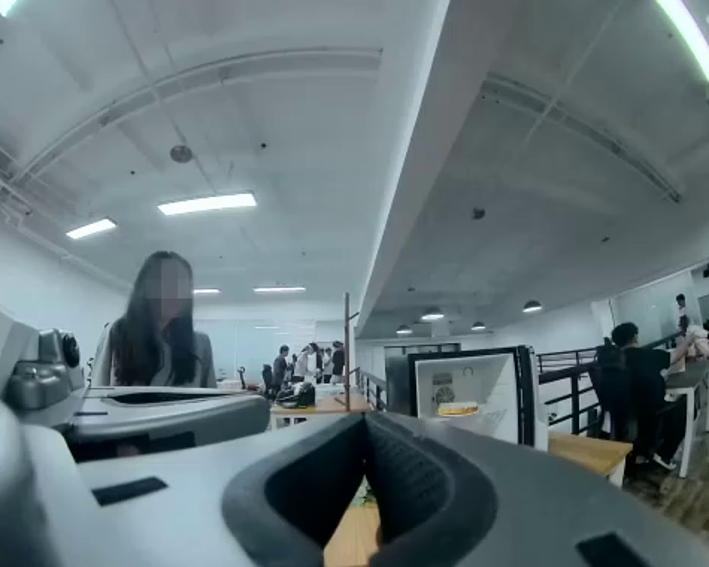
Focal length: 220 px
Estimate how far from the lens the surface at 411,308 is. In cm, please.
550.9 cm.
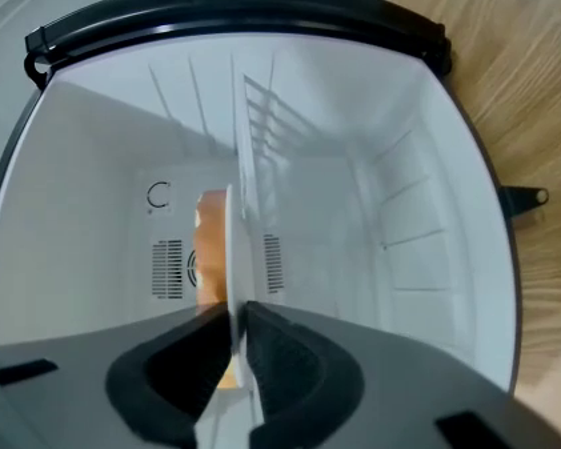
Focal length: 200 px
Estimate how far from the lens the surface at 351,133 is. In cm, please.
27.3 cm.
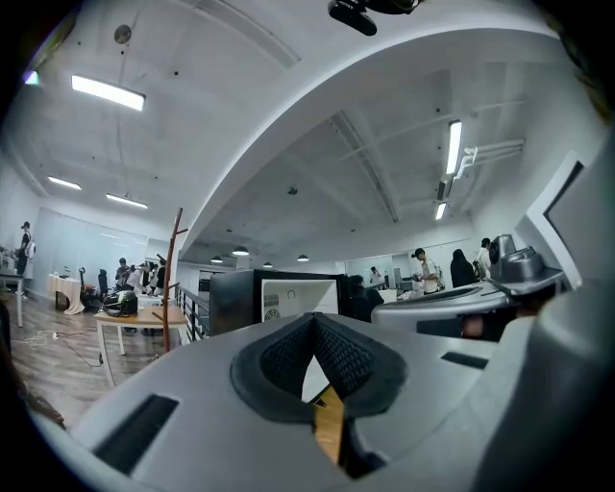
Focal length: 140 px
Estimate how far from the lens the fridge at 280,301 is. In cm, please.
58.9 cm.
